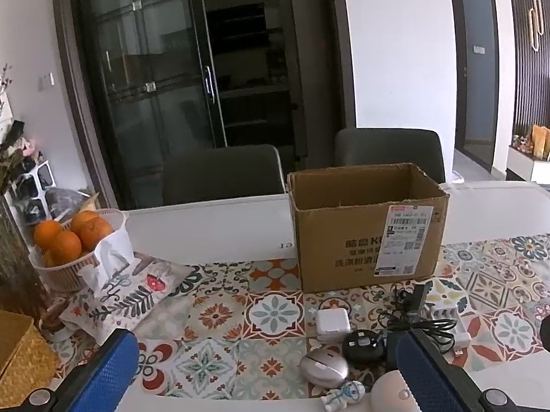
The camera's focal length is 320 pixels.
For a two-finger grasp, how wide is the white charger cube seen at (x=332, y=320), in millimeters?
Approximately 46 millimeters.
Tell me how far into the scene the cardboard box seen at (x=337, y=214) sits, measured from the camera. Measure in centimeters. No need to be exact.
Around 42 centimeters.
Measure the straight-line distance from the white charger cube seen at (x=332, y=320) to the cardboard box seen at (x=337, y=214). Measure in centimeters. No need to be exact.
Roughly 14 centimeters in a straight line.
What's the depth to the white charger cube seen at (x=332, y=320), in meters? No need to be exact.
Its depth is about 0.41 meters.
